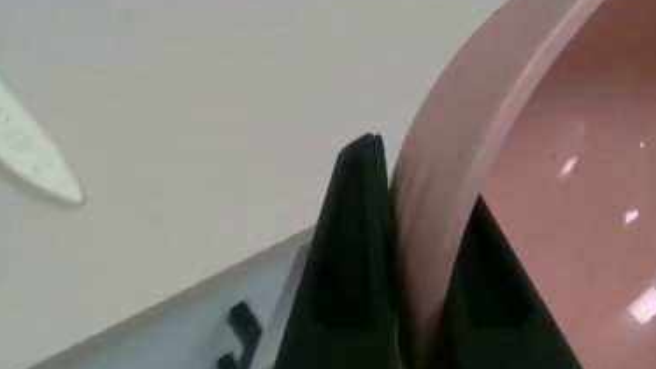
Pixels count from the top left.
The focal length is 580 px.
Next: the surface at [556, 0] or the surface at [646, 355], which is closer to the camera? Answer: The surface at [556, 0].
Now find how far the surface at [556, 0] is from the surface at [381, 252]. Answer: 45 mm.
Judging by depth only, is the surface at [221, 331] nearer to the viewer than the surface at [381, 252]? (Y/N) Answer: N.
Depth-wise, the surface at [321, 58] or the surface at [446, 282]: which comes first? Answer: The surface at [446, 282].
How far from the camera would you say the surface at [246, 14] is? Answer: 407 mm.
